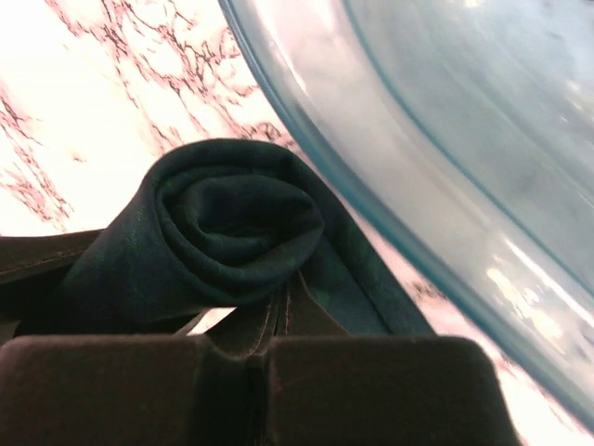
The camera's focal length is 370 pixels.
Between the spot at (x=327, y=19) and the spot at (x=148, y=326), the nearer to the camera turns out to be the spot at (x=148, y=326).
Along the depth axis, the spot at (x=329, y=295) lies beyond the spot at (x=200, y=175) by 48 mm.
Of the spot at (x=153, y=288) and the spot at (x=420, y=20), the one nearer the lens is the spot at (x=153, y=288).
